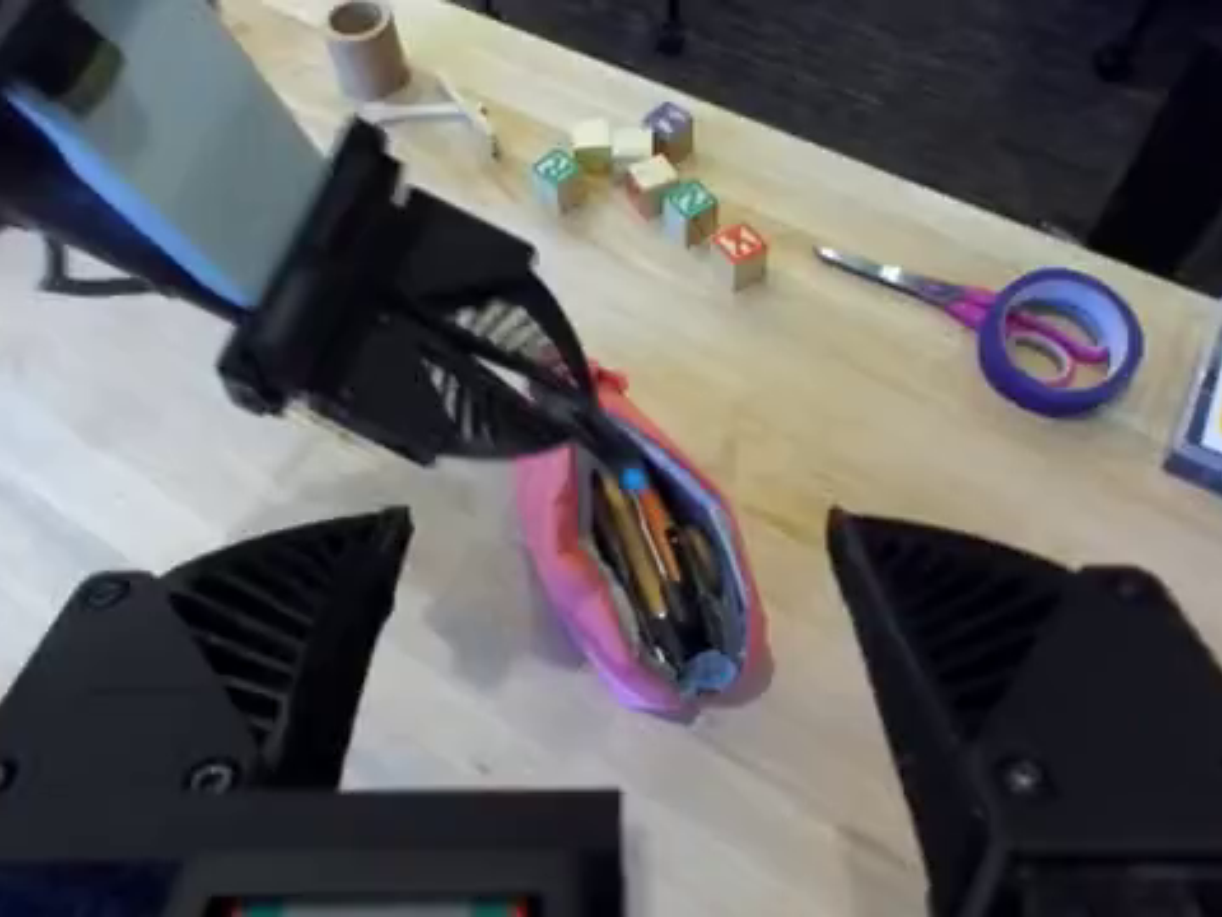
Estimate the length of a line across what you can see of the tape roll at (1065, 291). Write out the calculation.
Physical span: about 10.2 cm
Edge pixels: (1021, 407), (1099, 281)
Span in pixels = sqrt((1099 - 1021)^2 + (407 - 281)^2) = 148 px
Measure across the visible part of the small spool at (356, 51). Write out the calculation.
Physical span: about 5.6 cm
Edge pixels: (332, 59), (397, 39)
Span in pixels = sqrt((397 - 332)^2 + (59 - 39)^2) = 68 px
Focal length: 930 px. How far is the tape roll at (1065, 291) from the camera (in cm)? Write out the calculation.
Distance from the camera = focal length * physical span / span in pixels = 930 * 10.2 / 148 = 64.1 cm
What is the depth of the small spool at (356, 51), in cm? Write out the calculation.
Distance from the camera = focal length * physical span / span in pixels = 930 * 5.6 / 68 = 76.6 cm
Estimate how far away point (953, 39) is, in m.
2.140
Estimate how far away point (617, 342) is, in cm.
65.6
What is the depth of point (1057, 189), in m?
1.897
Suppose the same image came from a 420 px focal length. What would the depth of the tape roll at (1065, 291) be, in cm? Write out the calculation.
Distance from the camera = focal length * physical span / span in pixels = 420 * 10.2 / 148 = 28.9 cm
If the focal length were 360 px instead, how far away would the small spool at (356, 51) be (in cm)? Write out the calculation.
Distance from the camera = focal length * physical span / span in pixels = 360 * 5.6 / 68 = 29.6 cm
